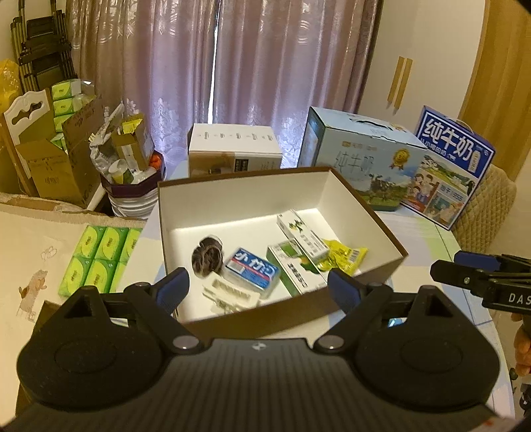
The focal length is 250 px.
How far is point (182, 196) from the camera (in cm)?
42.1
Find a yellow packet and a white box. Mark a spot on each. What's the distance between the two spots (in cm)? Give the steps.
Yellow packet: at (347, 258), depth ≈ 43.2 cm
White box: at (218, 149), depth ≈ 45.7 cm
Offset across the image ≈ 31.6 cm
Depth offset = 45.7 − 43.2 = 2.5 cm
Straight-line distance = √(offset across the image² + depth offset²) = √(31.6² + 2.5²) = 31.7 cm
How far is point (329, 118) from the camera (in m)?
0.478
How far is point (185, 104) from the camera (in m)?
1.368
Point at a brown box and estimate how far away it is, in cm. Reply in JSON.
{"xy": [69, 177], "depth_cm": 78.7}
